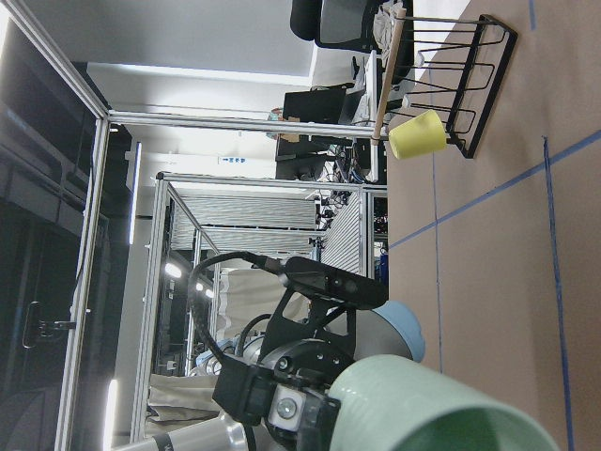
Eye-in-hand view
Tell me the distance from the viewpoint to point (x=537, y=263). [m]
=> Approx. 0.611 meters
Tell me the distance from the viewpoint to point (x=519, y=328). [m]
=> Approx. 0.648 meters
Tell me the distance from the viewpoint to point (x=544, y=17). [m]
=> Approx. 0.610 meters
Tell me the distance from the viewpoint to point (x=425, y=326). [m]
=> Approx. 1.042 meters
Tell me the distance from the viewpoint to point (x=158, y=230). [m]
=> Approx. 1.930 meters
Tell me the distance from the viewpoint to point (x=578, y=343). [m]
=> Approx. 0.523 meters
